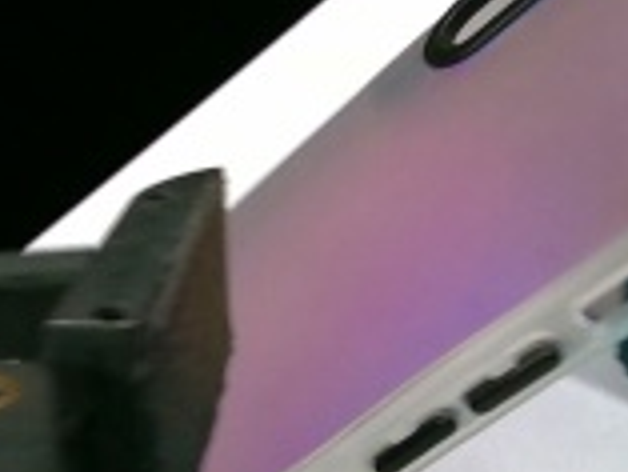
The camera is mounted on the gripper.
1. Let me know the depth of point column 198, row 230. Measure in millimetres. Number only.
92
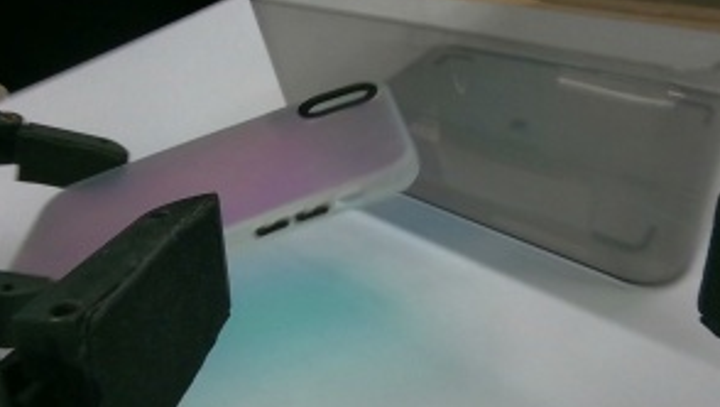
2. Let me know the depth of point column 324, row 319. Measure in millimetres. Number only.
229
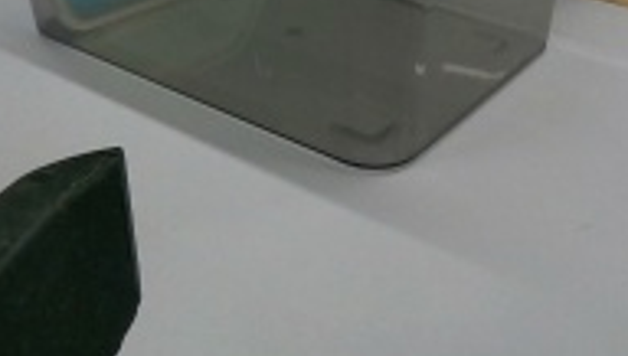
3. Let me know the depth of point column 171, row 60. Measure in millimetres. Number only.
311
